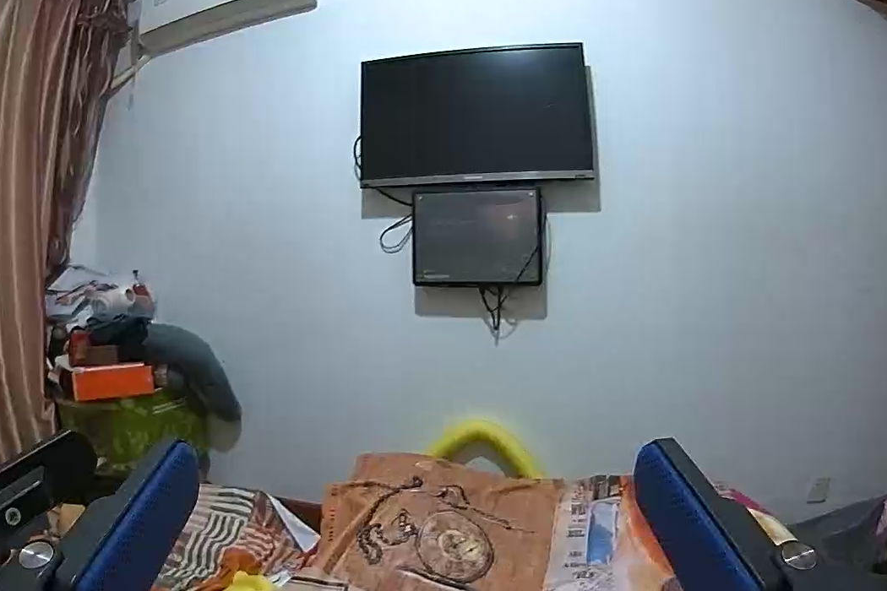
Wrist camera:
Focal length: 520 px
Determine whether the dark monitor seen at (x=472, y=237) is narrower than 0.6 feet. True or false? False
